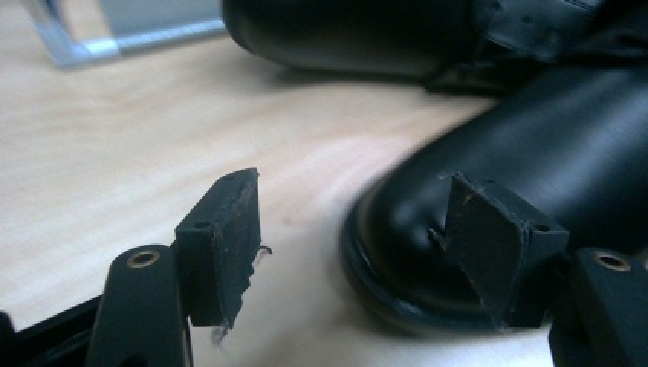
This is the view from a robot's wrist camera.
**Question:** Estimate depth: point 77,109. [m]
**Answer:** Looks like 0.188 metres.

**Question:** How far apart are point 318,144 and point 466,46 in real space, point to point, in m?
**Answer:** It's about 0.104 metres.

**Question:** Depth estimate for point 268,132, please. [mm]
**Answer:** I'd estimate 194 millimetres.

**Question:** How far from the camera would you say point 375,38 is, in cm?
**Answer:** I'd estimate 19.1 centimetres.

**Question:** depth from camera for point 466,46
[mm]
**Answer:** I'd estimate 193 millimetres.

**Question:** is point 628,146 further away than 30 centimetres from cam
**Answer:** No.

